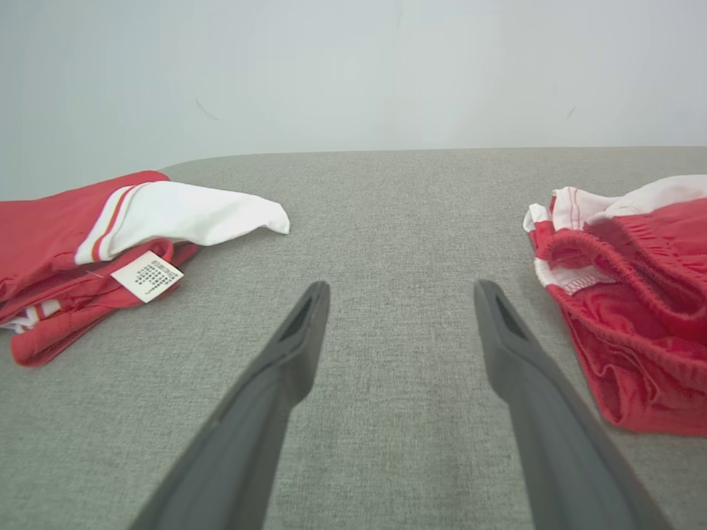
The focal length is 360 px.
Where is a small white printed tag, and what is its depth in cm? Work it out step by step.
Location: (147, 276)
Endpoints: (128, 290), (165, 261)
Span in pixels = √((165 - 128)² + (290 - 261)²) = 47 px
True span ≈ 2.7 cm
Depth = focal length · true span / span in pixels = 360 · 2.7 / 47 = 20.7 cm
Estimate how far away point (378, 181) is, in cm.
34.1
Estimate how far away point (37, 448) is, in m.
0.165
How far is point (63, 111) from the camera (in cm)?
60.4
